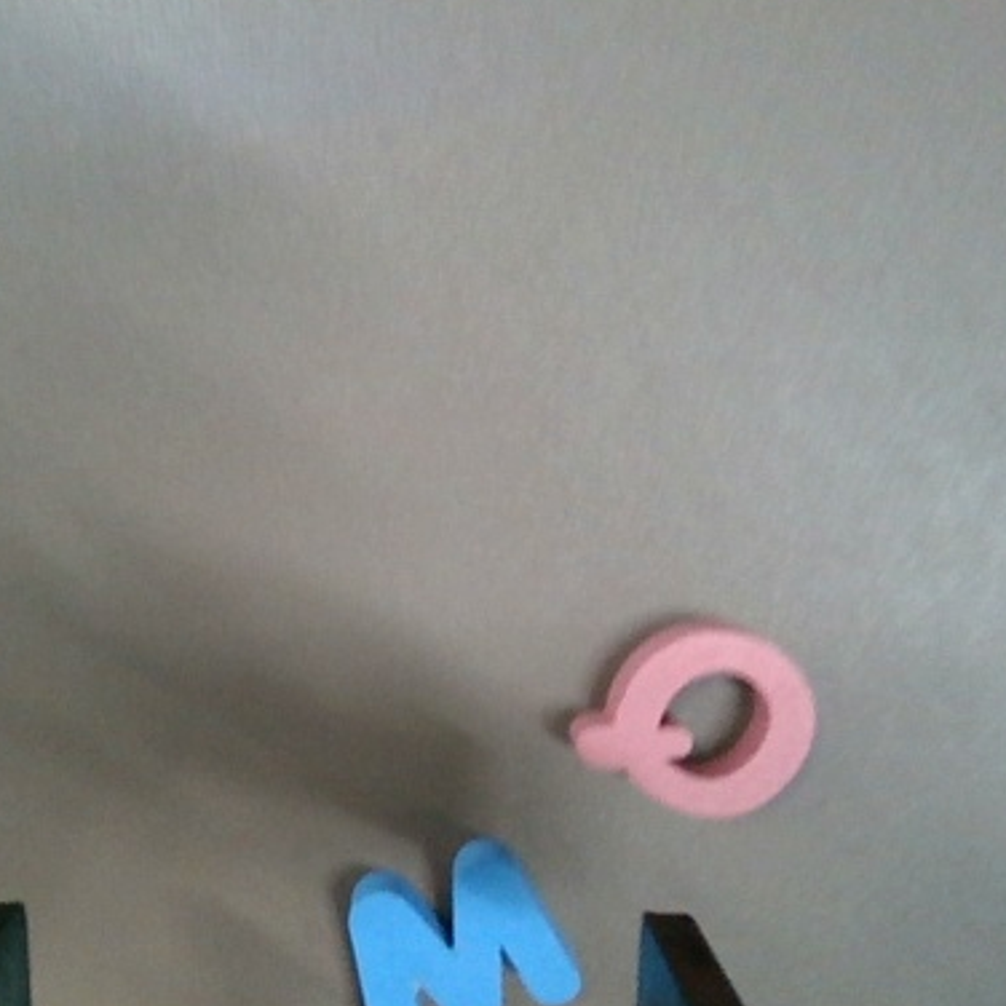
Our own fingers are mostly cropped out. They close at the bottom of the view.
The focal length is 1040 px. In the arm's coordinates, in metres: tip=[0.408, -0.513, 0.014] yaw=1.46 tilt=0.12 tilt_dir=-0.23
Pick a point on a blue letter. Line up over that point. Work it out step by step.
Blue letter: at (402, 948)
Going straight down, the gripper lands at: (344, 902)
Error right in the image ~ 0.010 m
Error up in the image ~ -0.008 m
Image right, in the arm's axes = (cos(yaw), sin(yaw)) = (cos(1.46), sin(1.46)) = (0.111, 0.994)
Image up, in the arm's axes = (-sin(yaw), cos(yaw)) = (-0.994, 0.111)
Move = error right * image right + error up * image up = 0.010 * (0.111, 0.994) + (-0.008) * (-0.994, 0.111) = (0.009, 0.009) m
Goal = tip + move = (0.408, -0.513) + (0.009, 0.009) = (0.417, -0.504) m
Distance to move = sqrt(0.009**2 + 0.009**2) = 0.013 m
Lined up before the move (within 0.02 m)? 0.013 < 0.02, so yes
